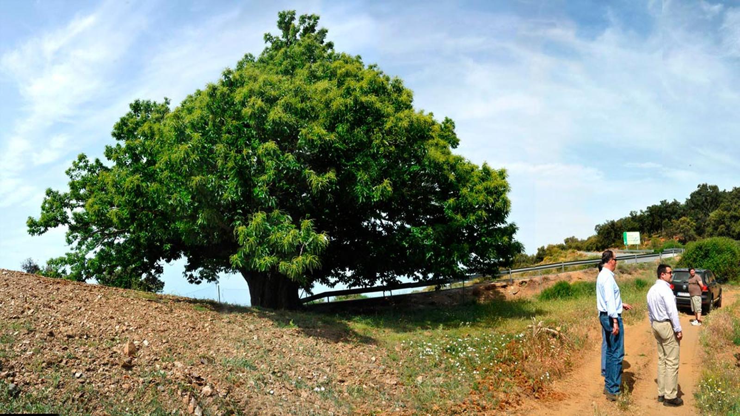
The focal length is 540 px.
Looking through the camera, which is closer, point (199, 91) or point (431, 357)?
point (431, 357)

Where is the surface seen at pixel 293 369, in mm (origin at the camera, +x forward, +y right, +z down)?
(10953, -1531, 3243)

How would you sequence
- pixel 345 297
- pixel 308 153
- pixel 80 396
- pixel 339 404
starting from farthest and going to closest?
pixel 345 297 > pixel 308 153 > pixel 339 404 > pixel 80 396

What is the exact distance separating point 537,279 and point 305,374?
71.7ft

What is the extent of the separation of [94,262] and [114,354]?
38.8 ft

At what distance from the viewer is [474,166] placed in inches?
829

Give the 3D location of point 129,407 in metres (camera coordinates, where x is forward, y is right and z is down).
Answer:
(8.01, -3.54, 2.94)

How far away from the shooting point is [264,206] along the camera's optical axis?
50.8ft

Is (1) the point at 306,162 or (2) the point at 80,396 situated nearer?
(2) the point at 80,396

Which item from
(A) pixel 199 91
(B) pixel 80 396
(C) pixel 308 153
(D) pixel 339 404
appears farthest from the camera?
(A) pixel 199 91

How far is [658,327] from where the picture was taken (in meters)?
9.55

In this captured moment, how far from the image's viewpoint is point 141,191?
1788cm

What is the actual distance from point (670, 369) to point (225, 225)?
1198cm

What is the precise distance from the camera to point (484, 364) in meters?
12.5

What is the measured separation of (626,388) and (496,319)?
30.6ft

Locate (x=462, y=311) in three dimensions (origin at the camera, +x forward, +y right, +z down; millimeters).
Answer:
(22094, 3764, 4214)

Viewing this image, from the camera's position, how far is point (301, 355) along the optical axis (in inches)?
472

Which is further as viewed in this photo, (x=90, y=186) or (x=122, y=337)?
(x=90, y=186)

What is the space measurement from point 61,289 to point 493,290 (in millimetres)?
20515

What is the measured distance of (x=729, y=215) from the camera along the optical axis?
66312 mm

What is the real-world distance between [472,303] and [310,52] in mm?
13206

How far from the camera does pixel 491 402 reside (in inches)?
398

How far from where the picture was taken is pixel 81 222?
20.7m
